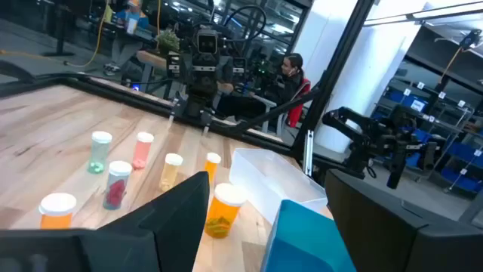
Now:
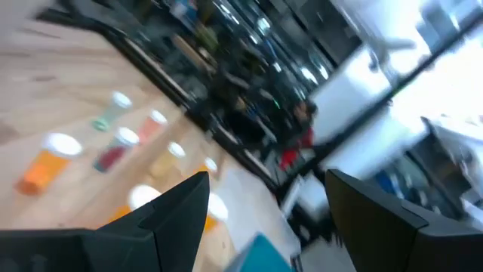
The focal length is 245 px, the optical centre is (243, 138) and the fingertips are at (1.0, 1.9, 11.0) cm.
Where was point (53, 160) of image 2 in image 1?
[55, 221]
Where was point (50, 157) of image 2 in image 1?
[52, 218]
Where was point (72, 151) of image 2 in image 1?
[70, 206]
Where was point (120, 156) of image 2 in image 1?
[123, 188]
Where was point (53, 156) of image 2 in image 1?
[55, 216]
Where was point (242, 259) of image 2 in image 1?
[275, 226]
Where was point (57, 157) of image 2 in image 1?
[59, 216]
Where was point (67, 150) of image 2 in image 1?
[63, 207]
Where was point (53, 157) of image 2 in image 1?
[55, 217]
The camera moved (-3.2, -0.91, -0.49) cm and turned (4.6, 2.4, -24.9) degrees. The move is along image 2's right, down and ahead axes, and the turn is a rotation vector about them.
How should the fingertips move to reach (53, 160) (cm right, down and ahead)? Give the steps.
In image 1: (55, 221)
Lens distortion: small
Corrected for the turn = (55, 221) rotated by (-4.6, -2.4, 24.9) degrees = (12, 151)
Disparity in x = 12 − 53 = -41 px
Pixels from centre = 12 − 243 = -231 px
Depth = (focal length × move right − pixels from centre × move ahead) / disparity = (245 × (-3.2) − (-231) × (-0.49)) / (-41) = (-784 − 113.19) / (-41) = -897.19 / (-41) = 21.9 cm
Right of the camera ≈ -17.3 cm
Down from the camera ≈ 2.0 cm
Offset = (right, down, depth) − fingertips = (-17.3, 2.0, 21.9) − (1.0, 1.9, 11.0) = (-18.3, 0.1, 10.9) cm
Between the fingers? no
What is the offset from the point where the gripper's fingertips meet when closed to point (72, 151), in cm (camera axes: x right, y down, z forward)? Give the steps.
In image 1: (70, 206)
Lens distortion: small
Corrected for the turn = (70, 206) rotated by (-4.6, -2.4, 24.9) degrees = (34, 144)
Disparity in x = 34 − 72 = -38 px
Pixels from centre = 34 − 243 = -209 px
Depth = (focal length × move right − pixels from centre × move ahead) / disparity = (245 × (-3.2) − (-209) × (-0.49)) / (-38) = (-784 − 102.41) / (-38) = -886.41 / (-38) = 23.3 cm
Right of the camera = (x − centre x) × depth / focal length = (72 − 243) × 23.3 / 245 = -16.3 cm
Down from the camera = (y − centre y) × depth / focal length = (151 − 138) × 23.3 / 245 = 1.2 cm
Offset = (right, down, depth) − fingertips = (-16.3, 1.2, 23.3) − (1.0, 1.9, 11.0) = (-17.3, -0.7, 12.3) cm
Between the fingers? no
